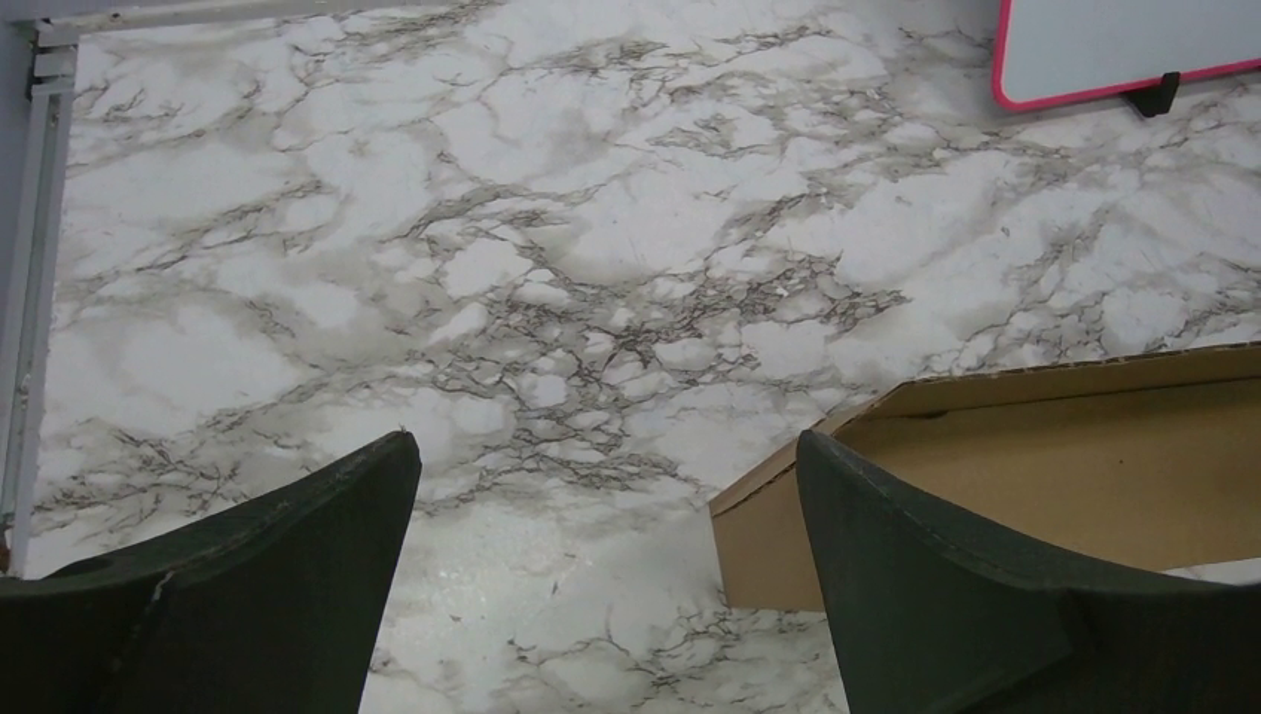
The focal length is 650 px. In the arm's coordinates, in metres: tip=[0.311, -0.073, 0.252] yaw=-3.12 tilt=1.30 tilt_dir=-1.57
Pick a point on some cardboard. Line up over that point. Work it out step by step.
Cardboard: pixel (1096, 452)
Spot straight below the gripper: (591, 570)
Offset right in the picture ≈ 0.168 m
Offset up in the picture ≈ 0.016 m
Picture right, in the arm's axes = (cos(yaw), sin(yaw)) = (cos(-3.12), sin(-3.12)) = (-1.000, -0.022)
Picture up, in the arm's axes = (-sin(yaw), cos(yaw)) = (0.022, -1.000)
Move = offset right × picture right + offset up × picture up = 0.168 × (-1.000, -0.022) + 0.016 × (0.022, -1.000) = (-0.168, -0.020) m
New position = tip + move = (0.311, -0.073) + (-0.168, -0.020) = (0.143, -0.093) m
Length of the move = √((-0.168)² + (-0.020)²) = 0.169 m
Lined up already (within 0.02 m)? 0.169 ≥ 0.02, so no
